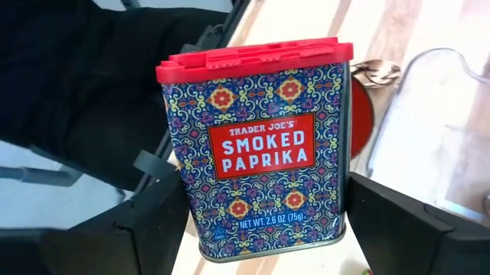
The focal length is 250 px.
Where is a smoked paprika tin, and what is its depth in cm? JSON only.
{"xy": [257, 98], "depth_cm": 8.0}
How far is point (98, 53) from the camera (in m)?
0.622
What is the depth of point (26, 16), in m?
0.511
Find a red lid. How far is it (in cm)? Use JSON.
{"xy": [239, 61], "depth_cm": 7.8}
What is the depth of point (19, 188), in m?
1.153
